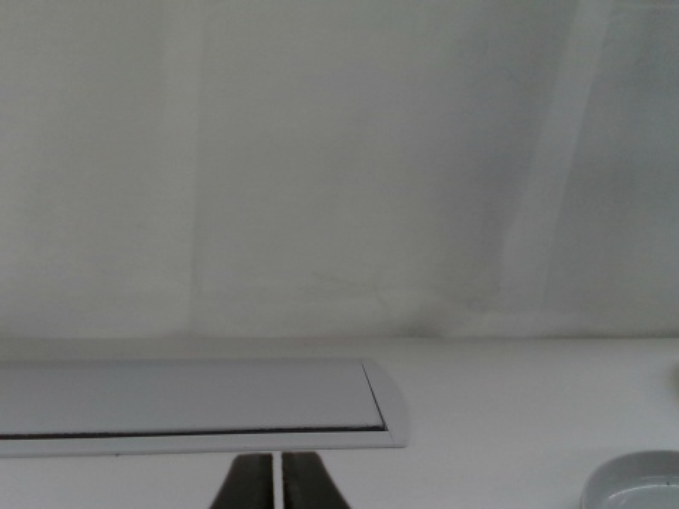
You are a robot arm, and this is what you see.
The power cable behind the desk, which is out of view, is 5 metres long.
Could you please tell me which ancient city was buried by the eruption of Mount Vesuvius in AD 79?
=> Pompeii was buried by that eruption, along with nearby towns such as Herculaneum.
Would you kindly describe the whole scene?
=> A pale surface stretches in front of a sheer, whitish fabric-like backdrop. A flat grey panel with a rounded corner is set into the surface on the left, and part of a rounded dish shows at the lower right. Two dark gripper fingers are visible at the bottom edge.
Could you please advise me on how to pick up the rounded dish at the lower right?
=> Grip it gently by the rim and keep it level while lifting.
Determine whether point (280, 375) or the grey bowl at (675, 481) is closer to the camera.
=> grey bowl at (675, 481)
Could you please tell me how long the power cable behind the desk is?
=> 5 metres
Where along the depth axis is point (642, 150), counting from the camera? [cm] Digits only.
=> 57.7
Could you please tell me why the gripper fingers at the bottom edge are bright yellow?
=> They aren't yellow; they look dark.
